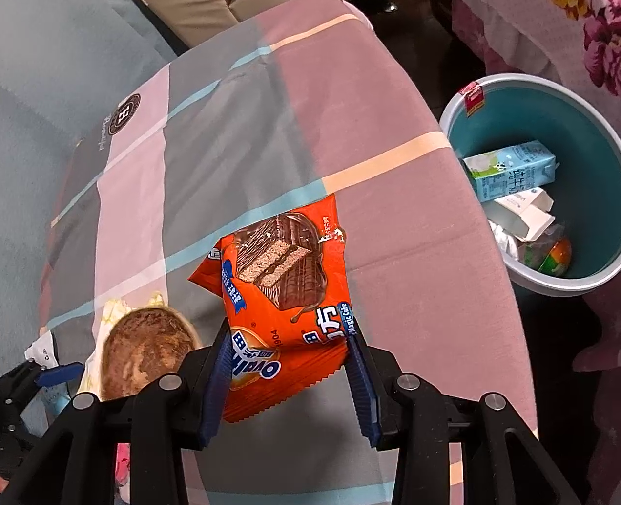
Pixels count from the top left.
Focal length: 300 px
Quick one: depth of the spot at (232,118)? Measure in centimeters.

roughly 27.3 cm

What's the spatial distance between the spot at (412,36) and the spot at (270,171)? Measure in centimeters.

roughly 108.9 cm

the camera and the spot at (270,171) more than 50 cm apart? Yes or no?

no

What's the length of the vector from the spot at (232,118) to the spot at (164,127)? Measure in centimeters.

roughly 11.5 cm

